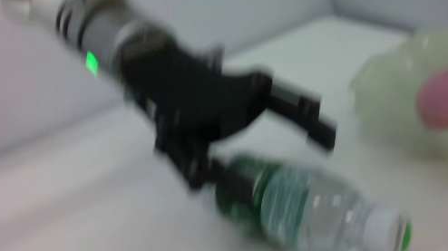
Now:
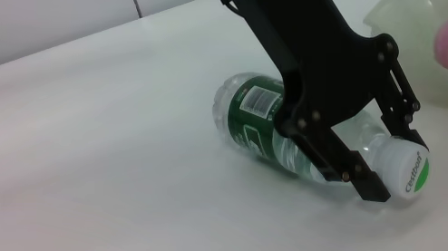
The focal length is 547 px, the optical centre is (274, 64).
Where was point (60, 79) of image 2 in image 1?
[65, 161]
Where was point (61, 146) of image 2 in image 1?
[69, 229]
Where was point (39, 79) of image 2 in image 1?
[45, 162]
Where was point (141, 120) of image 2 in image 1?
[145, 197]
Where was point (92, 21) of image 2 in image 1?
[93, 100]
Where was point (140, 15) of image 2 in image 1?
hidden
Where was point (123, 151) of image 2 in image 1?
[129, 230]
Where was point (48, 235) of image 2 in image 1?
out of view
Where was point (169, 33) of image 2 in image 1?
hidden
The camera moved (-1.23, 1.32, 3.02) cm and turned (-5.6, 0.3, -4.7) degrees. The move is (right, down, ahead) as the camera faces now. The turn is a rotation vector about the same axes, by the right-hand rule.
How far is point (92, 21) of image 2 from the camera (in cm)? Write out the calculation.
Same point in image 1: (93, 100)
Lens distortion: small
Without the rotation = (93, 100) rotated by (5.6, -0.3, 4.7) degrees = (90, 31)
Parallax in y = 31 - 21 = 10 px
Pixels from centre = 31 - 64 = -33 px
Depth = (focal length * move down - pixels from centre * move ahead) / parallax = (547 * 1.32 - (-33) * 3.02) / 10 = (722.04 - (-99.66)) / 10 = 821.7 / 10 = 82.2 cm
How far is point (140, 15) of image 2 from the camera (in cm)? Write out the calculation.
Same point in image 1: hidden, so can't triangulate
Estimated depth: about 83.7 cm
